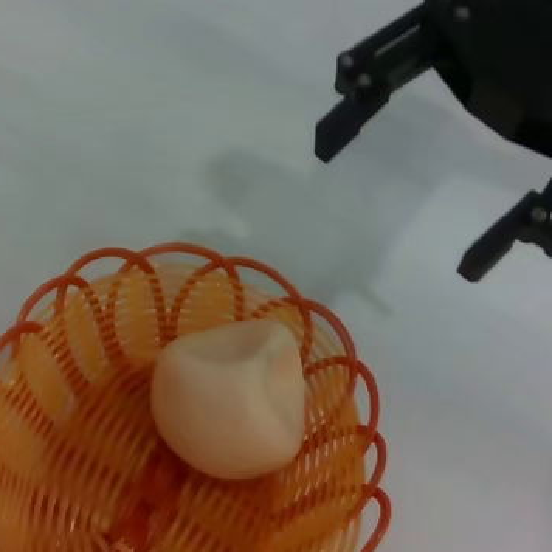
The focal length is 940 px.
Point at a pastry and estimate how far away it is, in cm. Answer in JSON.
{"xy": [227, 399], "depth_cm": 30.4}
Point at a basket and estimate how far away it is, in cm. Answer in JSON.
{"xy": [45, 507], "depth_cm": 29.8}
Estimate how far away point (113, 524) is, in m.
0.299
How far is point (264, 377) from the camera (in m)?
0.311
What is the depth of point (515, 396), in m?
0.447
